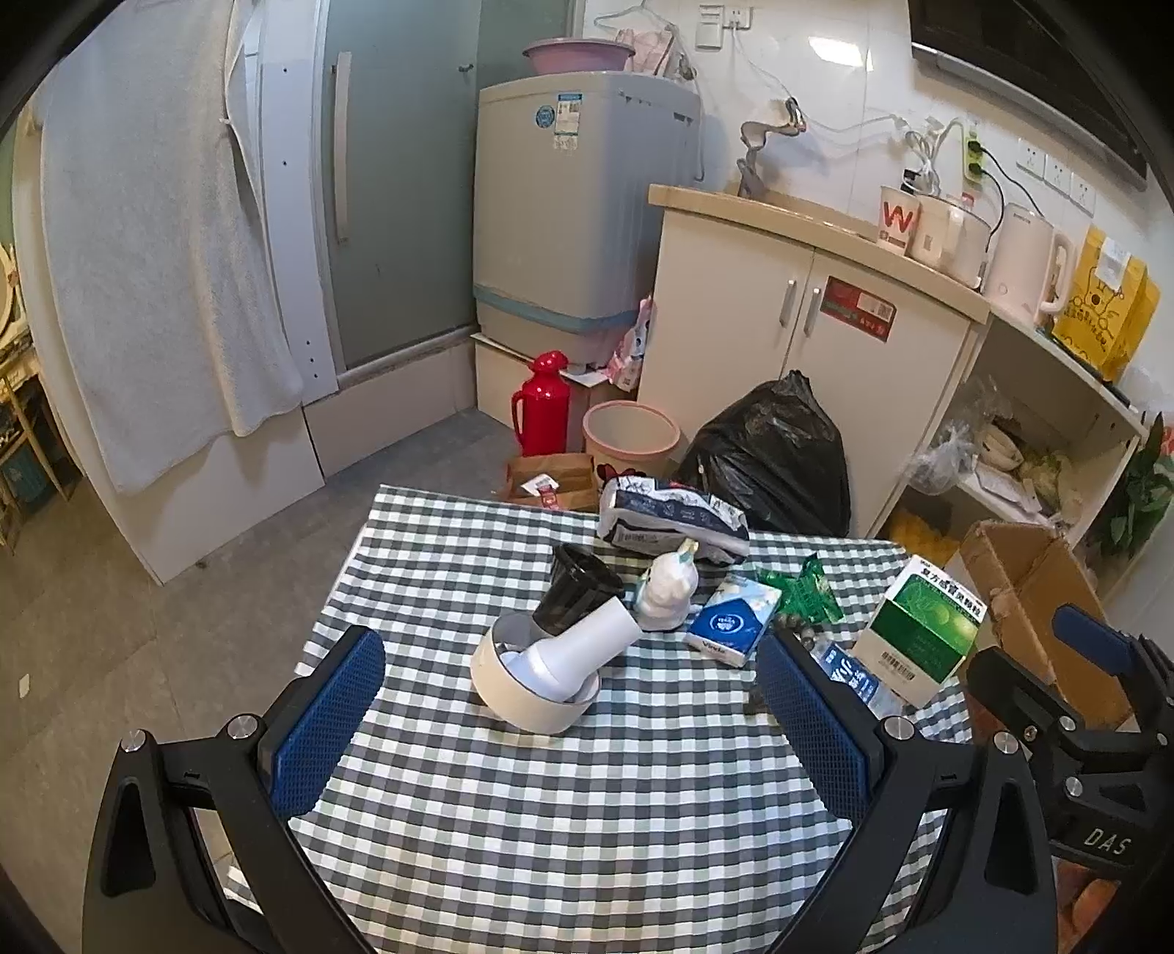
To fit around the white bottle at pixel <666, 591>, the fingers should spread 4.0 cm.
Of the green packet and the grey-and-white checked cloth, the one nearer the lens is the grey-and-white checked cloth.
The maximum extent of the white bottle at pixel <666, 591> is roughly 7.2 cm.
